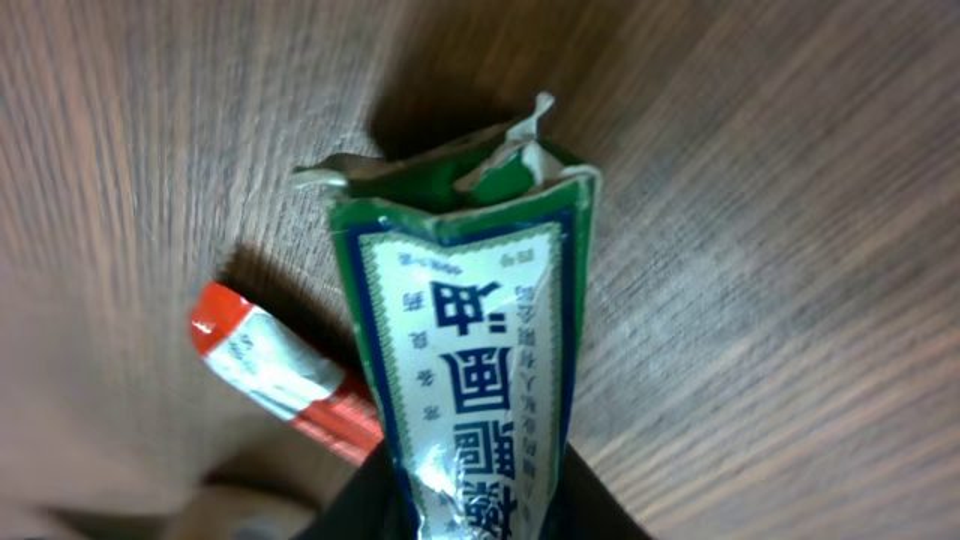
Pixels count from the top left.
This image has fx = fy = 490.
the red-and-white packet seen at 255,353 side-to-side offset	left: 1.9 inches
range to the green-white packet seen at 461,222 from gripper tips	2.3 inches
up-down alignment to the red-and-white packet seen at 255,353, tool frame	up: 0.4 inches
